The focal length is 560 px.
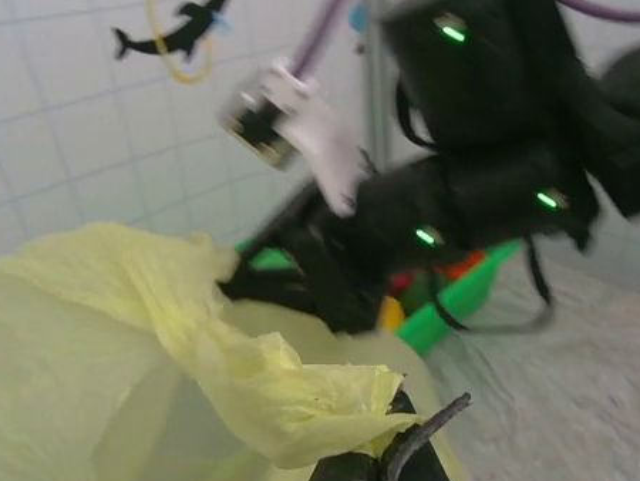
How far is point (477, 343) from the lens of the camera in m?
0.636

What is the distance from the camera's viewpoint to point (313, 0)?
831 mm

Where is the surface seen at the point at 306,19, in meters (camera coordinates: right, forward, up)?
(-0.019, 0.833, 0.331)

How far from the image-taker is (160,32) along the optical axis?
2.257ft

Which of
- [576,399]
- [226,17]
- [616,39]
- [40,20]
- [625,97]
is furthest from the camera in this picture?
[226,17]

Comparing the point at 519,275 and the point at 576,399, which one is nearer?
the point at 576,399

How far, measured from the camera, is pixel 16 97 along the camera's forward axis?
1.979 feet

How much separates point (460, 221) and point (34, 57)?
0.536 m

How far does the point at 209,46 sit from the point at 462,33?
59.4 centimetres

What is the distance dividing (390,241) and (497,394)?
37.1cm

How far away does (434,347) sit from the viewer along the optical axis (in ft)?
2.089

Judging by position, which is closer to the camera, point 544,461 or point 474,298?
point 544,461

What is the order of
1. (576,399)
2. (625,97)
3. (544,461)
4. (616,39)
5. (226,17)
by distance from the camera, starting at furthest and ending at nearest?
1. (226,17)
2. (616,39)
3. (576,399)
4. (544,461)
5. (625,97)

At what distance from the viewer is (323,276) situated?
26.3cm

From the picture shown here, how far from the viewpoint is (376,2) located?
883mm

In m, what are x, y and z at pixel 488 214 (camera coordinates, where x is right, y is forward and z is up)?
(0.075, 0.243, 0.012)

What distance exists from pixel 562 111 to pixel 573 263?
669 mm

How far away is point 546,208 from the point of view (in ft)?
0.766

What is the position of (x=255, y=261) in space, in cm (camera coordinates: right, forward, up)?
(-3.4, 30.8, -1.1)

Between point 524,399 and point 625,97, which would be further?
point 524,399

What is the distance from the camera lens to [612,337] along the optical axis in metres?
0.618

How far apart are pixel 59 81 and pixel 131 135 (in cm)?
10.3

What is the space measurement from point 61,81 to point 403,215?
0.514 m
